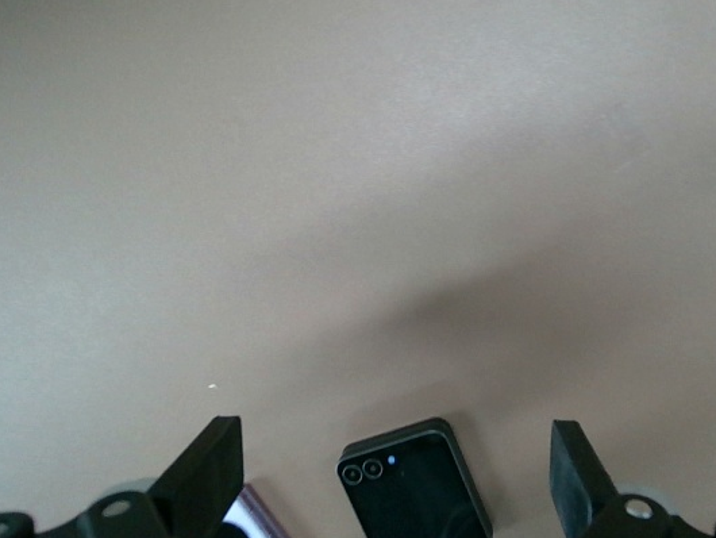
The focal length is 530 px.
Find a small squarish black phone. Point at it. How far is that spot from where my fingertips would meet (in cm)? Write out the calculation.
Where the fingertips would meet: pixel (398, 431), depth ≈ 16.4 cm
Small squarish black phone: pixel (407, 480), depth ≈ 30.7 cm
Forward = object depth - fingertip depth = 30.7 - 16.4 = 14.3 cm
Right of the fingertips ≈ -0.4 cm
Down from the fingertips ≈ 8.4 cm
Total distance = sqrt(forward^2 + right^2 + down^2) = sqrt(14.3^2 + (-0.4)^2 + 8.4^2) = 16.6 cm
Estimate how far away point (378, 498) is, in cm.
31.1
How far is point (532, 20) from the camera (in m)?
0.268
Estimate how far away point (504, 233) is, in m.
0.290
